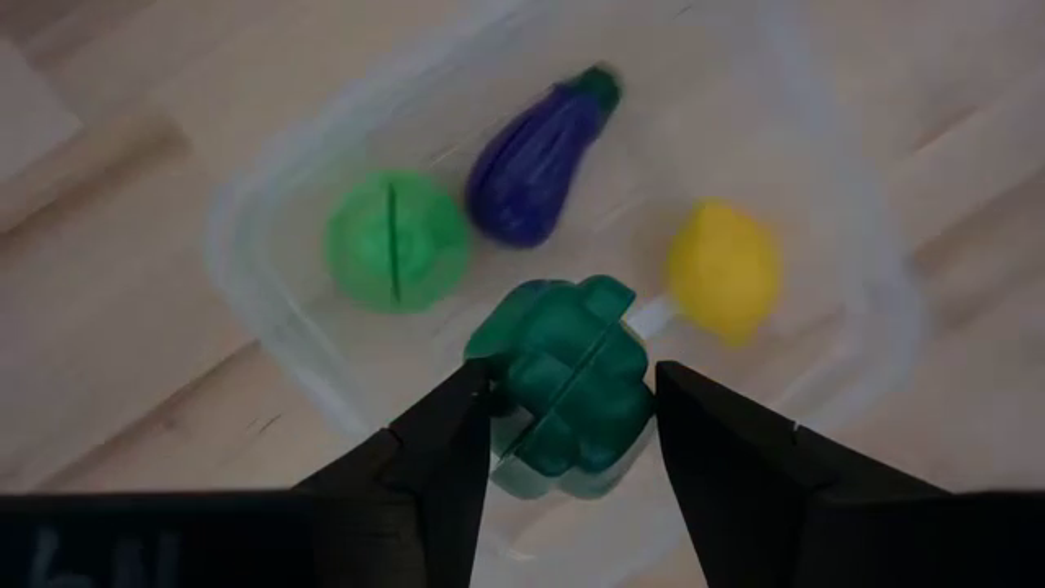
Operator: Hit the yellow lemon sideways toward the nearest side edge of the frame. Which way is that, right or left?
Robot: Right
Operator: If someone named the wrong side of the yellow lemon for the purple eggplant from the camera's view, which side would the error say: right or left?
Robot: Right
